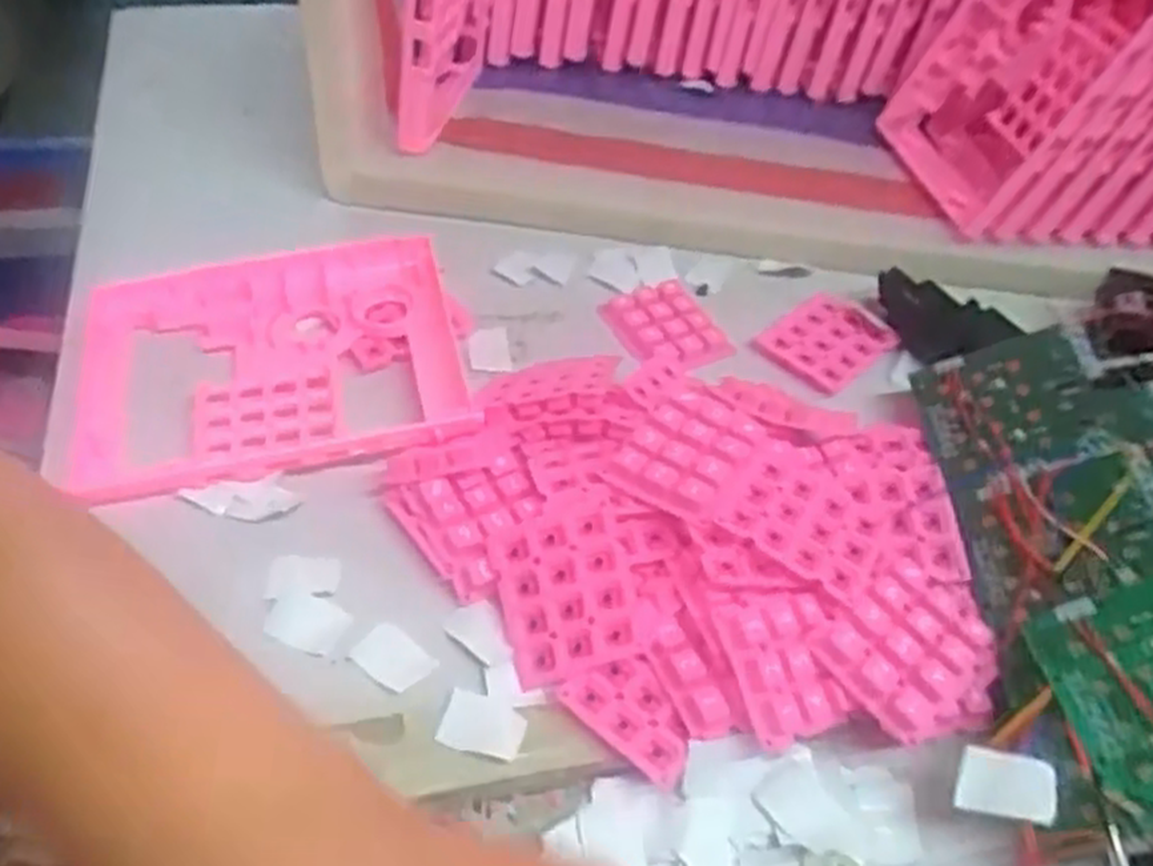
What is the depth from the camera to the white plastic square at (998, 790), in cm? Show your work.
Edge pixels: (957, 775), (1057, 794)
Real span across the line of sight ≈ 3.3 cm
Span in the image = √((1057 - 957)² + (794 - 775)²) = 102 px
Focal length ≈ 960 px
Distance = focal length · real span / span in the image = 960 · 3.3 / 102 = 31.1 cm
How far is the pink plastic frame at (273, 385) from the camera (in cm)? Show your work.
Edge pixels: (75, 406), (458, 341)
Real span across the line of sight ≈ 17.7 cm
Span in the image = √((458 - 75)² + (406 - 341)²) = 388 px
Distance = focal length · real span / span in the image = 960 · 17.7 / 388 = 43.8 cm
